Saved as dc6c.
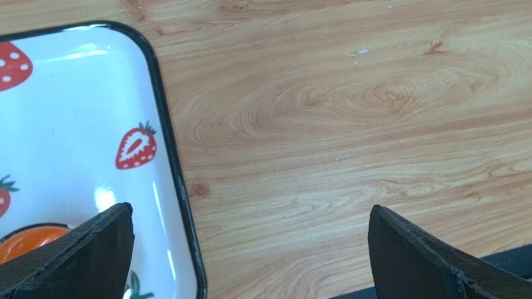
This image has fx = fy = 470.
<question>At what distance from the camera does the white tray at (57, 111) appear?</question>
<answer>Roughly 0.375m from the viewpoint.</answer>
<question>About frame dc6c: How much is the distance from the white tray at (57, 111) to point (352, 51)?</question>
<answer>About 0.266m, straight-line.</answer>
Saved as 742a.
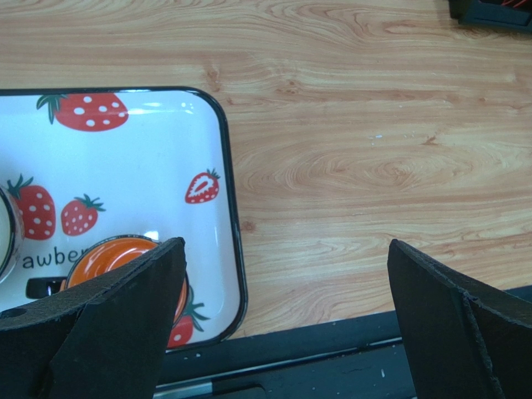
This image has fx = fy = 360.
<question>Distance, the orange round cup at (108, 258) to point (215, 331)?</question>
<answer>Around 0.142m, point to point.</answer>
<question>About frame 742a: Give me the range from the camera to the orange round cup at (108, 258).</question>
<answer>The camera is 0.276m from the orange round cup at (108, 258).</answer>
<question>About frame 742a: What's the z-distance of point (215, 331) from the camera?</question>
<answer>Around 0.364m.</answer>
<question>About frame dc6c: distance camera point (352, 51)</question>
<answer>0.438m, roughly.</answer>
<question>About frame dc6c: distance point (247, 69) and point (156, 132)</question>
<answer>It's about 0.098m.</answer>
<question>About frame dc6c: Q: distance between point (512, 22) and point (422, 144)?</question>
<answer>~0.164m</answer>
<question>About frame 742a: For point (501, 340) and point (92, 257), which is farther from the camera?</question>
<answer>Point (92, 257) is farther.</answer>
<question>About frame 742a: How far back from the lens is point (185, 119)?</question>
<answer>Looks like 0.390m.</answer>
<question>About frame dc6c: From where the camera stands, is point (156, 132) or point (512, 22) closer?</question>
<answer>Point (156, 132) is closest.</answer>
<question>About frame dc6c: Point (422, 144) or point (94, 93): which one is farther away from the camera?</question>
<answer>point (422, 144)</answer>
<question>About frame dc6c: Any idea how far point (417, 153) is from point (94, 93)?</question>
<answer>It comes to 0.294m.</answer>
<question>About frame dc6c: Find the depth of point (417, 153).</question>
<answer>Roughly 0.439m.</answer>
